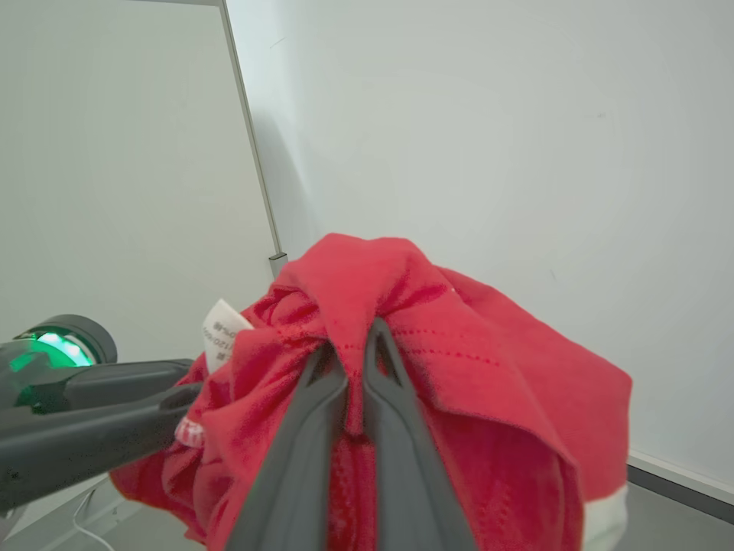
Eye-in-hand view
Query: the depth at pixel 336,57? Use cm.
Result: 82.5
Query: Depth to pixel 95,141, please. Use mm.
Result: 580
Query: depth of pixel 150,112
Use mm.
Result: 643
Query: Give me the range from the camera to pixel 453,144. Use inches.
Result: 27.5
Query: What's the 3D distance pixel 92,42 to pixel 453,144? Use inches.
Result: 23.3
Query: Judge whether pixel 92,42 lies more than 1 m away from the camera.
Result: no
